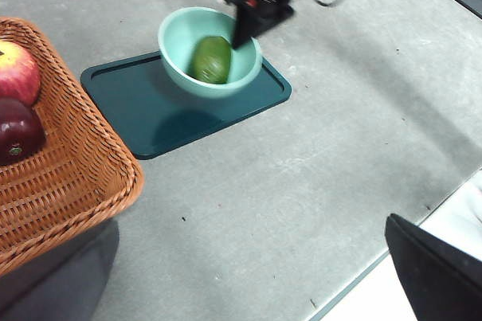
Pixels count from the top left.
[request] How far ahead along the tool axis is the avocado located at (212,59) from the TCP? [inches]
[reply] 14.1 in
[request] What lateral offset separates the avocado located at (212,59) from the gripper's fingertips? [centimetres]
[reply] left by 5.3 cm
